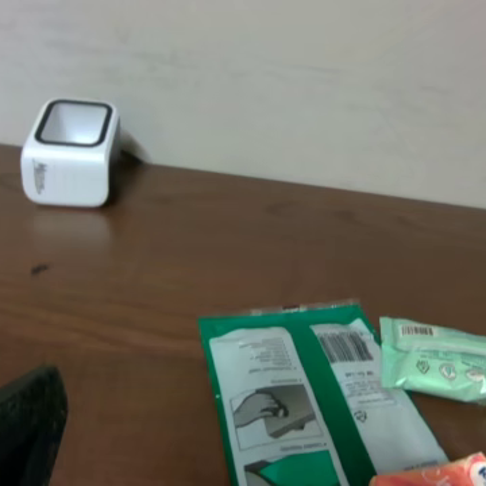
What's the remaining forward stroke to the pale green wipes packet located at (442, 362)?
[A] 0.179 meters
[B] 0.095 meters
[A] 0.179 meters
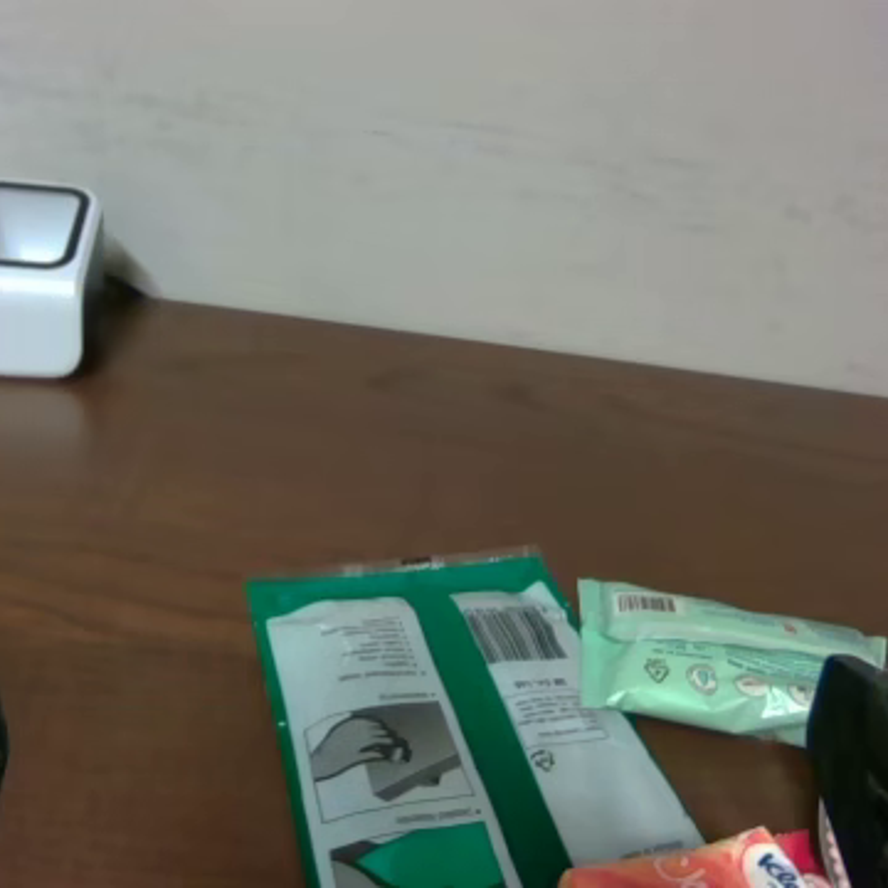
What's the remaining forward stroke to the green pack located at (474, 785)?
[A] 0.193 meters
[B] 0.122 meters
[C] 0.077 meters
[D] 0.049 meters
[B] 0.122 meters
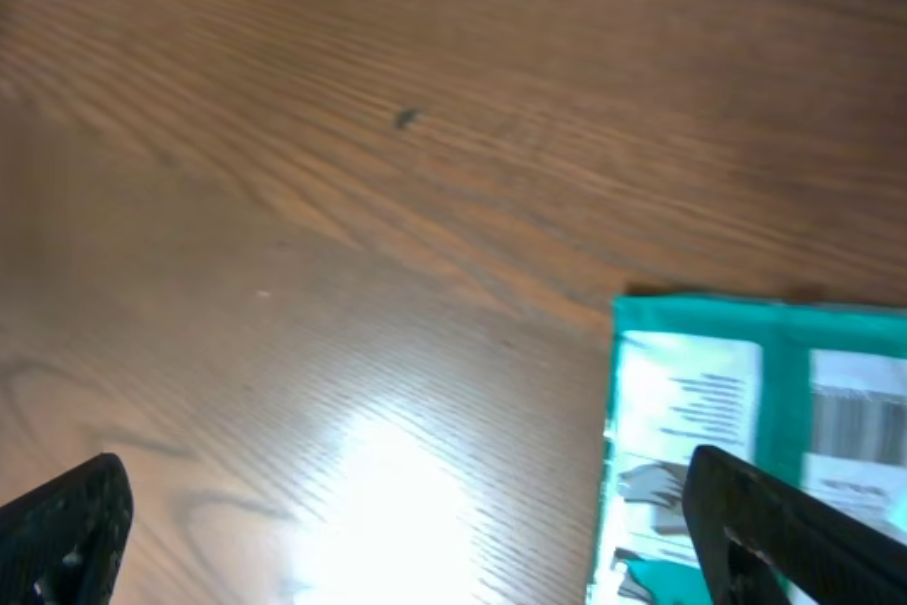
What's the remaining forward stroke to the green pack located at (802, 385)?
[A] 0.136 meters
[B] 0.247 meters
[A] 0.136 meters
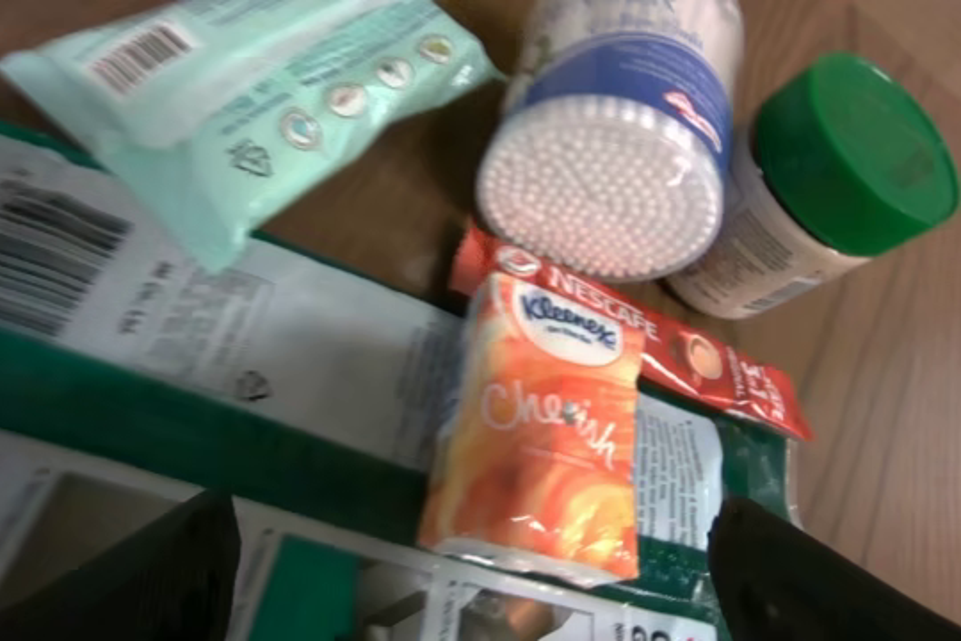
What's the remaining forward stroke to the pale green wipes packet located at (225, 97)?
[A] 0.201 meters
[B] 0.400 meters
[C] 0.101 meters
[C] 0.101 meters
